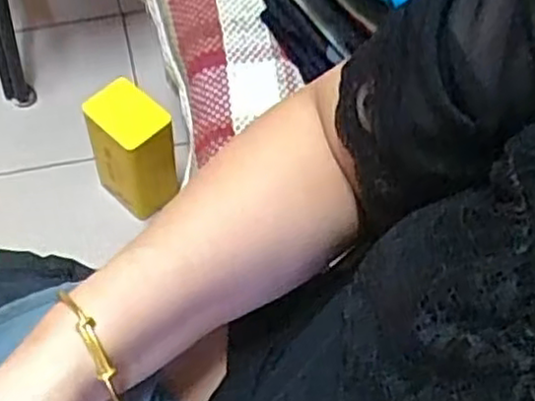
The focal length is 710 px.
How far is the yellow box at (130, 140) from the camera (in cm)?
100.7
